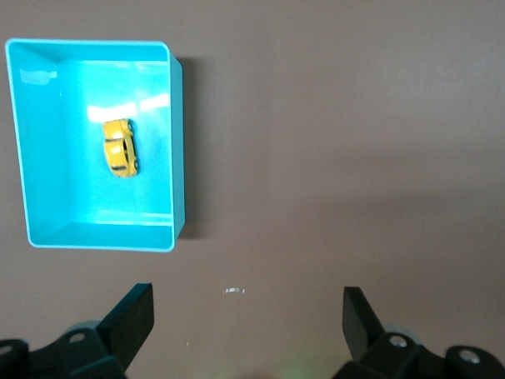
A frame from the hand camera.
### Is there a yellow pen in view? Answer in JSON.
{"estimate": false}

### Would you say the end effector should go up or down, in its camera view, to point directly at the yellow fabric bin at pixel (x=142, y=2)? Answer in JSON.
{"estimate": null}

